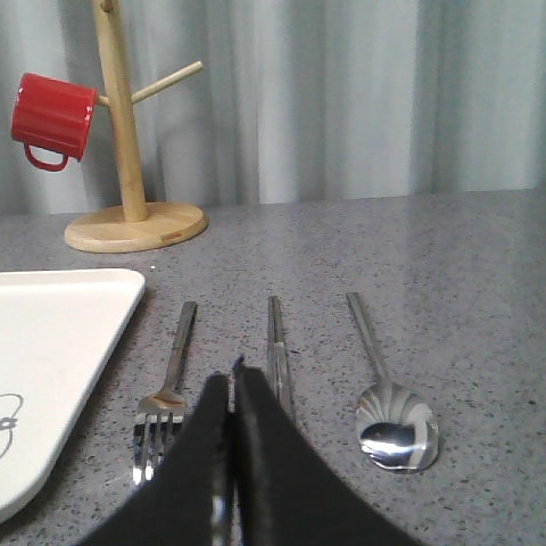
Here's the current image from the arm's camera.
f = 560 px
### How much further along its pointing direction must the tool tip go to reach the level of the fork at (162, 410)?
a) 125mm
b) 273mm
a

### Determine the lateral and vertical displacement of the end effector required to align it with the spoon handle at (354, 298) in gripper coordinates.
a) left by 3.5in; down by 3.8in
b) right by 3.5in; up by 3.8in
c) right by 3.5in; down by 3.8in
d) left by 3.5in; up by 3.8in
c

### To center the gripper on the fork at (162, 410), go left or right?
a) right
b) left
b

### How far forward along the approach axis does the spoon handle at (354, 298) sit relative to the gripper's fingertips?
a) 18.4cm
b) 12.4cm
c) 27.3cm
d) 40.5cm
c

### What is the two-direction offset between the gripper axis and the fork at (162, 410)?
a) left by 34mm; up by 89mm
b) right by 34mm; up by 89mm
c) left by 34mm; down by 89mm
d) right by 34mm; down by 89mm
c

